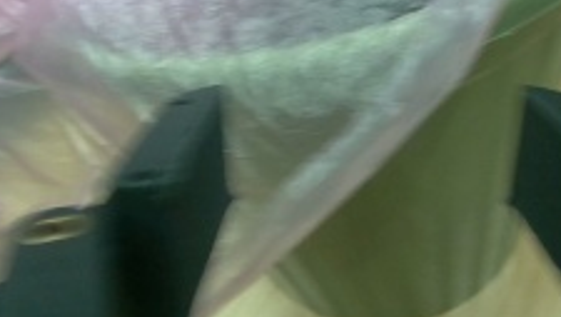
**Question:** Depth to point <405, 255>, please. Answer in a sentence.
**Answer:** Point <405, 255> is at a depth of 224 millimetres.

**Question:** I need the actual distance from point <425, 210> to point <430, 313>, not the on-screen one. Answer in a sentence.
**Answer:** In the real scene, point <425, 210> and point <430, 313> are separated by 84 millimetres, point to point.

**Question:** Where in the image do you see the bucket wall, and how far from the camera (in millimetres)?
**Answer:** <422, 220>, 208 millimetres

